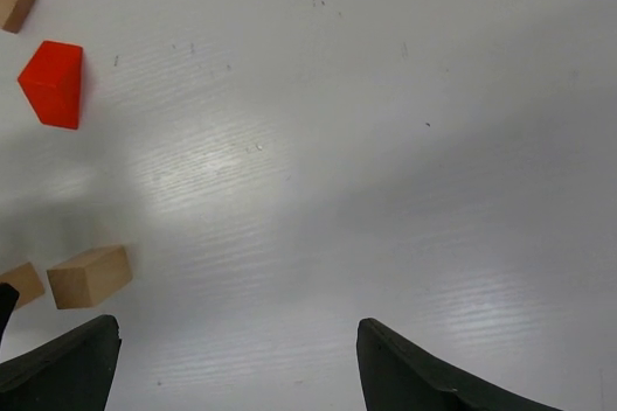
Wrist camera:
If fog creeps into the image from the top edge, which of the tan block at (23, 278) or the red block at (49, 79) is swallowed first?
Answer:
the red block
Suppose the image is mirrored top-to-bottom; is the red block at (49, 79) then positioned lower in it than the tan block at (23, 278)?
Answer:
yes
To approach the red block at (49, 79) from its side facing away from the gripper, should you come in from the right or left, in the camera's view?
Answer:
left
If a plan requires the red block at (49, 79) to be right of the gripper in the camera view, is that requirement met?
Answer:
no
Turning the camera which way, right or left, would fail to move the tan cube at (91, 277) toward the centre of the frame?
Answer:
right
